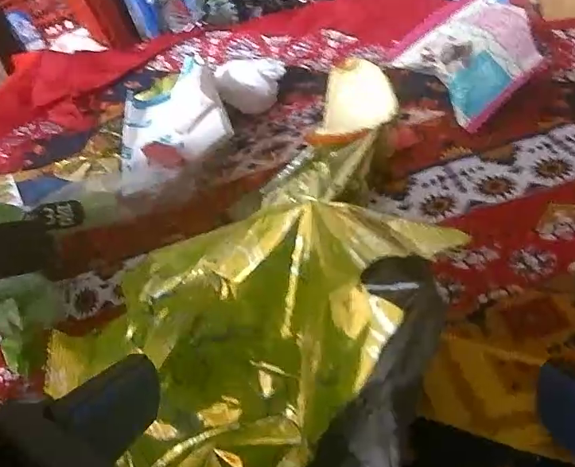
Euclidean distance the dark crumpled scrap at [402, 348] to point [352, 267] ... 22 mm
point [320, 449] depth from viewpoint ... 125 mm
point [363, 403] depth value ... 124 mm
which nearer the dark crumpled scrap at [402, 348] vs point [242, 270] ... the dark crumpled scrap at [402, 348]
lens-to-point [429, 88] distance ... 283 mm
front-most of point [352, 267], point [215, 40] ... point [352, 267]
